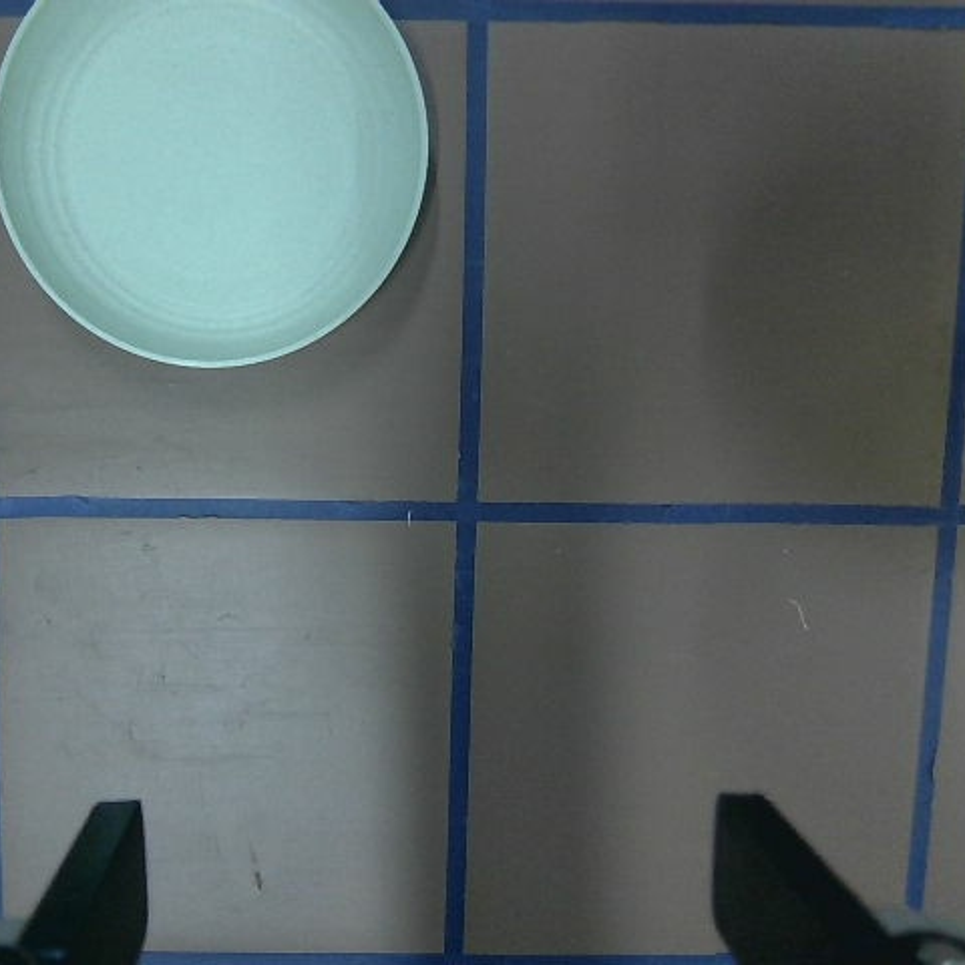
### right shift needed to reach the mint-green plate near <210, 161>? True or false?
false

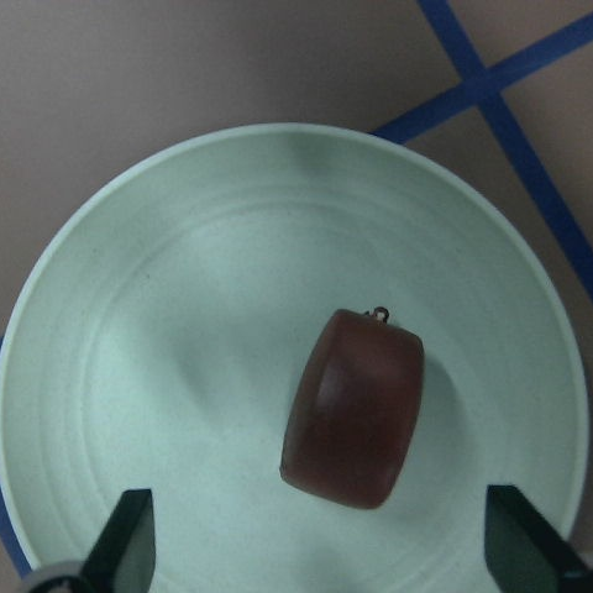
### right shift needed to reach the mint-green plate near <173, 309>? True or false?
false

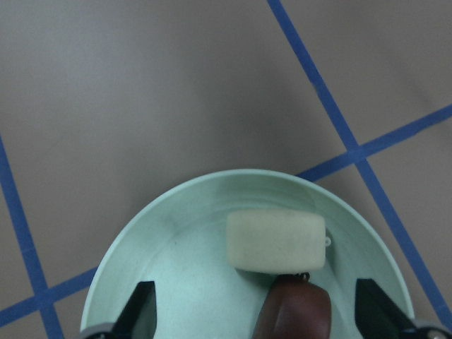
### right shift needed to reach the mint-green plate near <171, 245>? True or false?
false

